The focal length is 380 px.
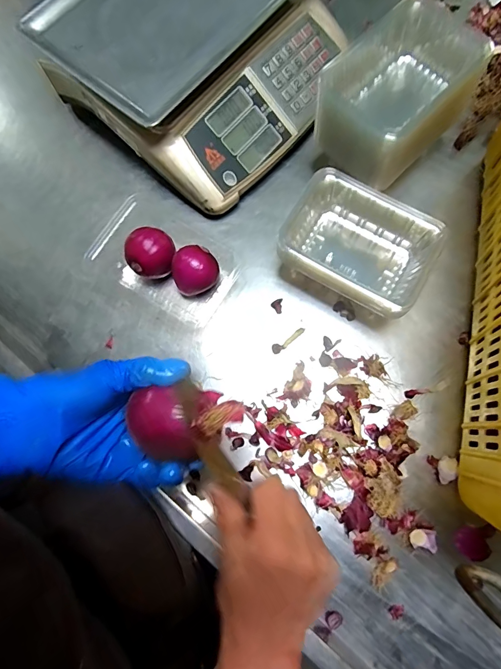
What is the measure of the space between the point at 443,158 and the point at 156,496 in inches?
25.12

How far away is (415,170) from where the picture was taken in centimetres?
59.1

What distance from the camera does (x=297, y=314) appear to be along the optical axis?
522 millimetres

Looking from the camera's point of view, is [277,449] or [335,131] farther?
[335,131]

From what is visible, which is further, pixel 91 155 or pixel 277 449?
pixel 91 155

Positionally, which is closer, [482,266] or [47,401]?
[47,401]

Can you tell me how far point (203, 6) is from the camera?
0.53m

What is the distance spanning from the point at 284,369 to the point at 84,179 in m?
0.42

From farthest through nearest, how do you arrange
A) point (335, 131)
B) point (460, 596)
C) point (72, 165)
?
1. point (72, 165)
2. point (335, 131)
3. point (460, 596)

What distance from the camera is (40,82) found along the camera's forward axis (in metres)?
0.67

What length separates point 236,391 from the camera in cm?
50.1

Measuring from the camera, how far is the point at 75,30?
0.55 metres

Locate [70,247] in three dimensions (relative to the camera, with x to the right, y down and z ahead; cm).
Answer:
(-26.0, -12.5, 57.6)

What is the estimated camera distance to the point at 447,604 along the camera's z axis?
1.401 feet

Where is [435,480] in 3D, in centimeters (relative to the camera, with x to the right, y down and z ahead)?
(23.2, 18.3, 45.8)

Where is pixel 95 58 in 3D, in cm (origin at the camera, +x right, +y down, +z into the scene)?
(-20.6, -36.9, 53.6)

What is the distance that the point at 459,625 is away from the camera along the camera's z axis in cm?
42.0

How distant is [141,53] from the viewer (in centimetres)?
52.9

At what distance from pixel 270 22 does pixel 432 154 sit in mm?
306

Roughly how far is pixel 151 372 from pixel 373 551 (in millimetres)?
343

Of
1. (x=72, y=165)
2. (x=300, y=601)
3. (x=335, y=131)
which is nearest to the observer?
(x=300, y=601)

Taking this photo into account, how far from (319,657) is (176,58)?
740 millimetres

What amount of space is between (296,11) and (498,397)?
1.979 ft
